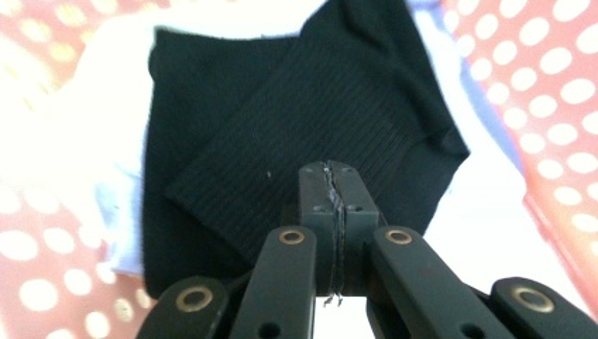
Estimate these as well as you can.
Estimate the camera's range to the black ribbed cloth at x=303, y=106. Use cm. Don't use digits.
fourteen centimetres

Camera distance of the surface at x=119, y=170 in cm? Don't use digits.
thirteen centimetres

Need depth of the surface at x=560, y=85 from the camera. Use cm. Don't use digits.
thirteen centimetres

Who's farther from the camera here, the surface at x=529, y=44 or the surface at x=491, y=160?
the surface at x=491, y=160

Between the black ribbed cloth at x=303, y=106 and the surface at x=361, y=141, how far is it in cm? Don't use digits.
three centimetres

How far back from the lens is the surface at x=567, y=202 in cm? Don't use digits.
fifteen centimetres

